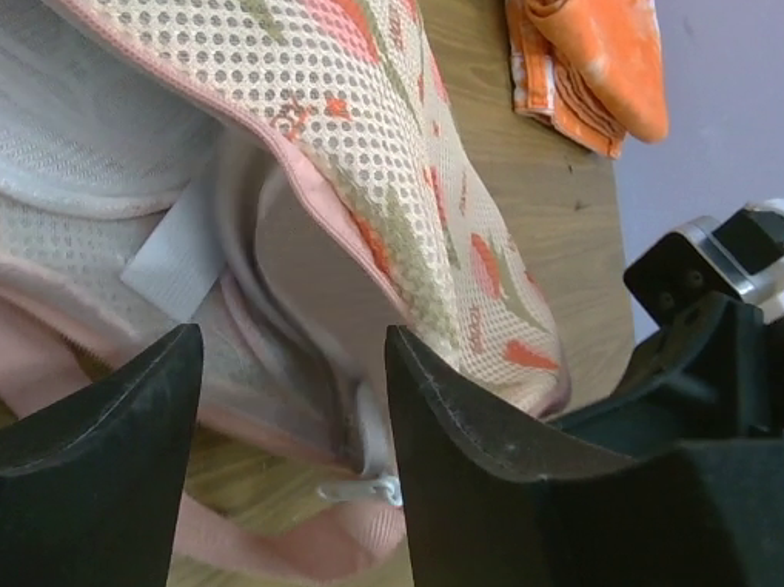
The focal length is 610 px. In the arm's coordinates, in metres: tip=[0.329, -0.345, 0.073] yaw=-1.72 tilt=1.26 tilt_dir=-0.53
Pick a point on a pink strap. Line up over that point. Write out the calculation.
Pink strap: pixel (17, 355)
Spot straight below the gripper: (236, 346)
Gap right in the image ~ -0.045 m
Gap up in the image ~ -0.003 m
Image right, in the arm's axes = (cos(yaw), sin(yaw)) = (cos(-1.72), sin(-1.72)) = (-0.149, -0.989)
Image up, in the arm's axes = (-sin(yaw), cos(yaw)) = (0.989, -0.149)
Move = gap right * image right + gap up * image up = -0.045 * (-0.149, -0.989) + (-0.003) * (0.989, -0.149) = (0.004, 0.045) m
Target = tip + move = (0.329, -0.345) + (0.004, 0.045) = (0.333, -0.300) m
Distance to move = sqrt(0.004**2 + 0.045**2) = 0.045 m
Lined up before the move (within 0.02 m)? 0.045 >= 0.02, so no
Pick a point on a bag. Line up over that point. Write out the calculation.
Bag: pixel (120, 113)
Spot straight below the gripper: (236, 346)
Gap right in the image ~ -0.039 m
Gap up in the image ~ 0.055 m
Image right, in the arm's axes = (cos(yaw), sin(yaw)) = (cos(-1.72), sin(-1.72)) = (-0.149, -0.989)
Image up, in the arm's axes = (-sin(yaw), cos(yaw)) = (0.989, -0.149)
Move = gap right * image right + gap up * image up = -0.039 * (-0.149, -0.989) + 0.055 * (0.989, -0.149) = (0.060, 0.030) m
Target = tip + move = (0.329, -0.345) + (0.060, 0.030) = (0.389, -0.315) m
Distance to move = sqrt(0.060**2 + 0.030**2) = 0.067 m
Lined up before the move (within 0.02 m)? 0.067 >= 0.02, so no
